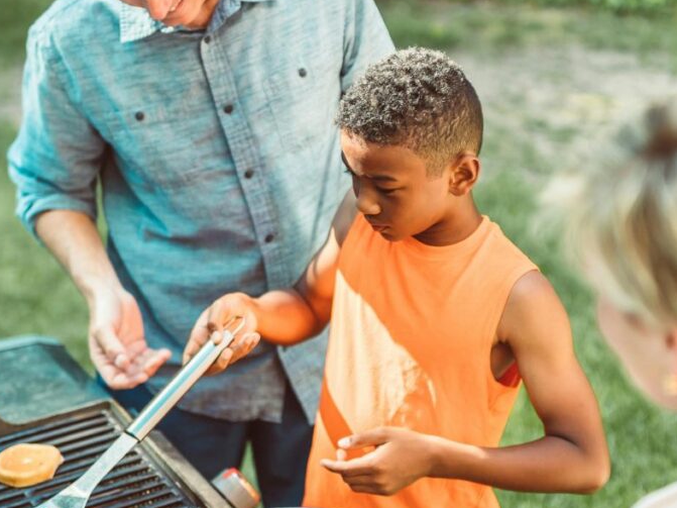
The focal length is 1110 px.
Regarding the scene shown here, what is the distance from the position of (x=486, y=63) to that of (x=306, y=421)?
571 centimetres

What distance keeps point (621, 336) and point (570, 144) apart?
5.55 meters

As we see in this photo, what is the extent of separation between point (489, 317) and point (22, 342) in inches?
49.5

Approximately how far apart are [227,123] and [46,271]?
332cm

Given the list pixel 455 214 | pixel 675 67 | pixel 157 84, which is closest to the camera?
pixel 455 214

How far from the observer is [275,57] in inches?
91.2

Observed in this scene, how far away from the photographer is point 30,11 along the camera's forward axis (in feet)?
29.9

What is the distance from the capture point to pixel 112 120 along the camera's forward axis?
7.64 ft

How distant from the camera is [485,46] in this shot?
8221 mm

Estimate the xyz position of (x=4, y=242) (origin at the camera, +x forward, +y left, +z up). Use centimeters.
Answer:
(567, 169, 6)

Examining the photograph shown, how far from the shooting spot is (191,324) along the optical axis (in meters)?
2.49

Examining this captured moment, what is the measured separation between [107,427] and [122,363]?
132 millimetres

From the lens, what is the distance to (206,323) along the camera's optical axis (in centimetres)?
196

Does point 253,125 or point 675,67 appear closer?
point 253,125

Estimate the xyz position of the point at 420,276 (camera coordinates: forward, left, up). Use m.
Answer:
(1.80, -0.13, -0.04)

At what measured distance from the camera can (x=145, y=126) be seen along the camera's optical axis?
2.32 m

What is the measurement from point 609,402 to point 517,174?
2.25 metres

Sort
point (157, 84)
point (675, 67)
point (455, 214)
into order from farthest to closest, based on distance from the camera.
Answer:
point (675, 67)
point (157, 84)
point (455, 214)

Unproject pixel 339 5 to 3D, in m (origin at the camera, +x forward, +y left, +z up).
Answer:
(2.32, 0.00, 0.52)

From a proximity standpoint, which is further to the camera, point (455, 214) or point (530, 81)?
point (530, 81)

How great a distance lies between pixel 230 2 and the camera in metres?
2.26

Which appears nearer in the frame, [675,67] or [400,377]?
[400,377]

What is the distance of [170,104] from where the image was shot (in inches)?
91.1
